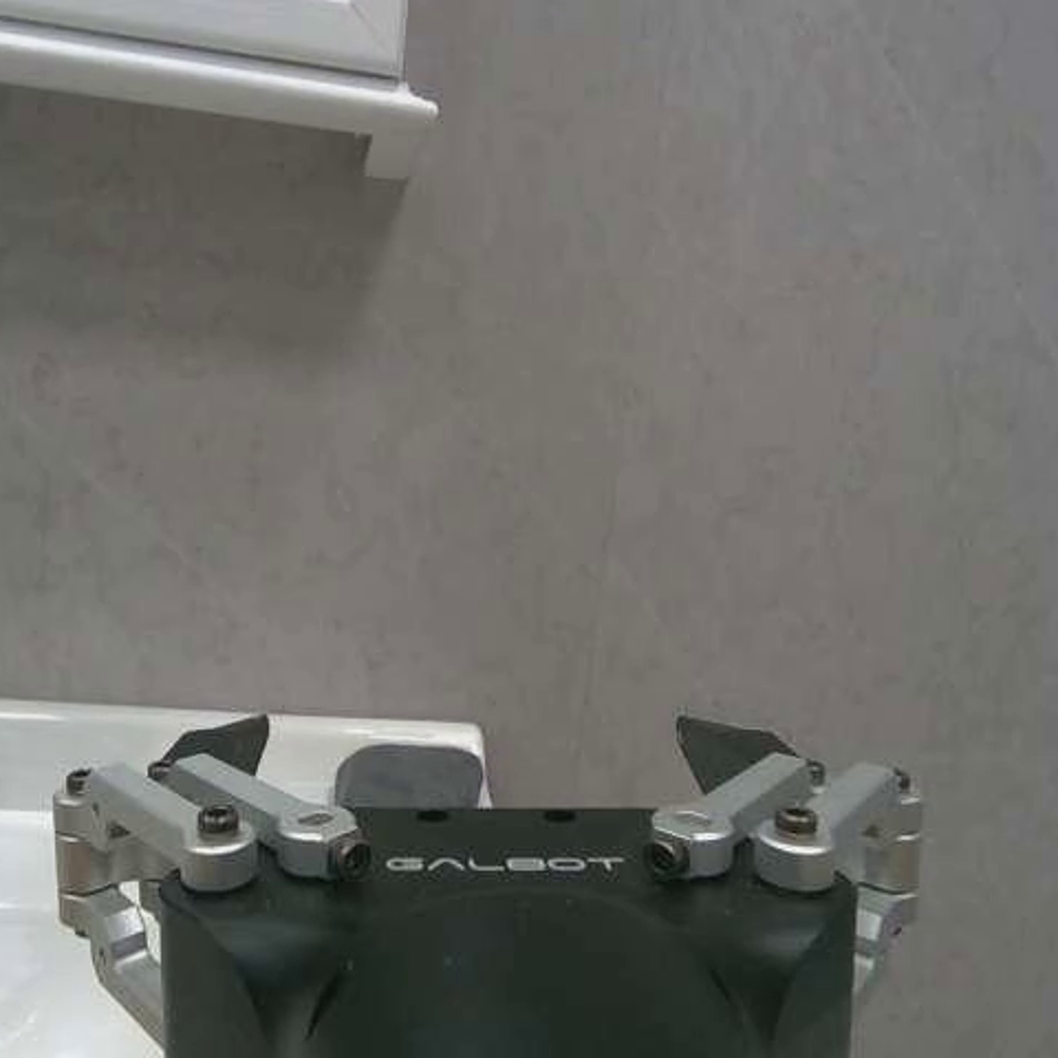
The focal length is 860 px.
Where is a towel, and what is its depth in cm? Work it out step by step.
Position in the image: (408, 774)
Edges: (335, 777), (483, 774)
Span in pixels = √((483 − 335)² + (777 − 774)²) = 148 px
Actual span ≈ 9.2 cm
Depth = focal length × actual span ÷ span in pixels = 860 × 9.2 ÷ 148 = 53.5 cm
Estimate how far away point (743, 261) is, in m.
0.57
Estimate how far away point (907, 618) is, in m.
0.63
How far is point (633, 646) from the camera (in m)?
0.62
